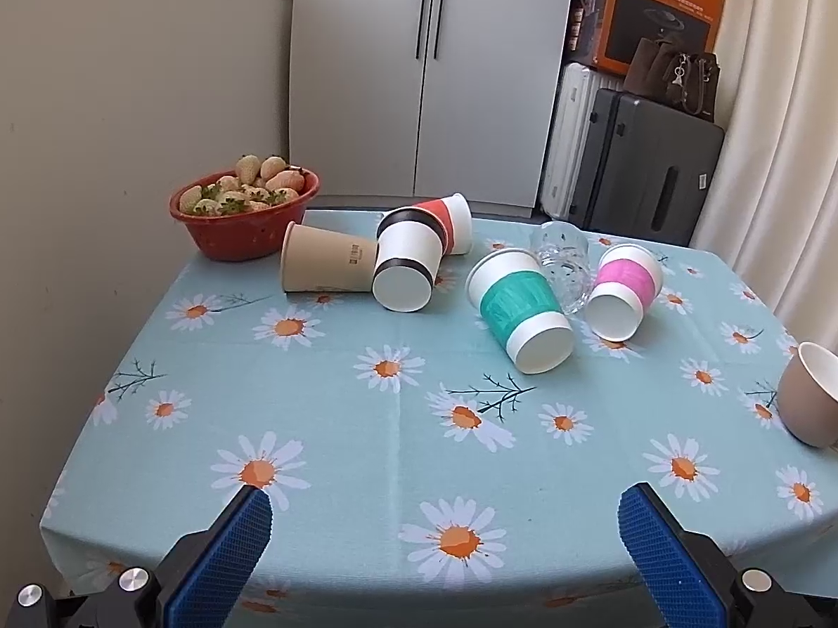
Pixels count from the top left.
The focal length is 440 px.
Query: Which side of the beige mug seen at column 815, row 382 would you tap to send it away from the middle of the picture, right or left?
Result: left
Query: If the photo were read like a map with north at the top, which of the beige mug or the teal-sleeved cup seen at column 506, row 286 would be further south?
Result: the beige mug
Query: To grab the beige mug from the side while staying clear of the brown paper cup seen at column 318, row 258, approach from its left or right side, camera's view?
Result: right
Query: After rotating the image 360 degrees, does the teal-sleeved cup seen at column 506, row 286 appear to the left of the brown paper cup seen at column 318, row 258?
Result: no
